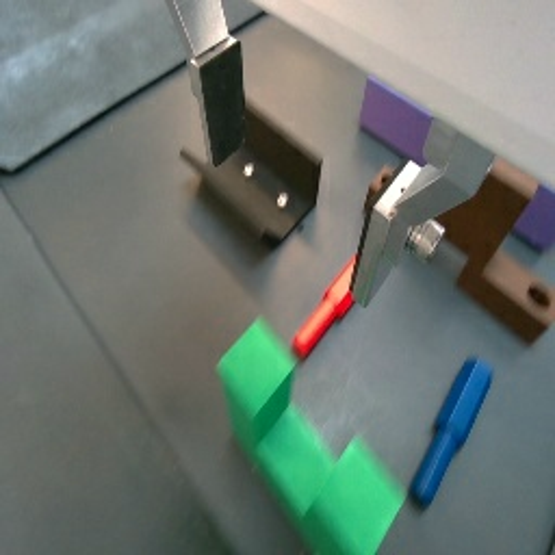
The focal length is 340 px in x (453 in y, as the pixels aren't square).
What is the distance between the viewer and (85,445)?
0.709ft

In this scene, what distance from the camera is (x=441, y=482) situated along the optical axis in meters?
0.25

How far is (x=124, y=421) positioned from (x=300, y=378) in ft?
0.45

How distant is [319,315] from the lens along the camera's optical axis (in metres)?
0.29

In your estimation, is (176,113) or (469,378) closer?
(469,378)

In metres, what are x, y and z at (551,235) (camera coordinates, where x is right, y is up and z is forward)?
(0.277, 0.031, 0.330)

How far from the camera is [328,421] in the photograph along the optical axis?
0.885 ft

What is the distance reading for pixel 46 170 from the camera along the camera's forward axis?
38.8 cm

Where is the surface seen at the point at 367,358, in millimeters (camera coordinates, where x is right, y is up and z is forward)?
(83, -53, 293)

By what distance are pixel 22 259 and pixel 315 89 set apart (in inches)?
14.73

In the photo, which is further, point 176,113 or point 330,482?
point 176,113

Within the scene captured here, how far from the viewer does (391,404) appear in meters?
0.28

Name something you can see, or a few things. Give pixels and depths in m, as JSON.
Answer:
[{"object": "olive box", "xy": [252, 183], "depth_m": 0.374}]

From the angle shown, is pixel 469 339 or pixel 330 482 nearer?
pixel 330 482

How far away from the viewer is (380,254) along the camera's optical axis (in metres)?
0.12

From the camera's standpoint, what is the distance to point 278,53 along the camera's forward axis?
502mm

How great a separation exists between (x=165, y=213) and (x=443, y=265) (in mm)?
290

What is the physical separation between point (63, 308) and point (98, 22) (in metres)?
0.30
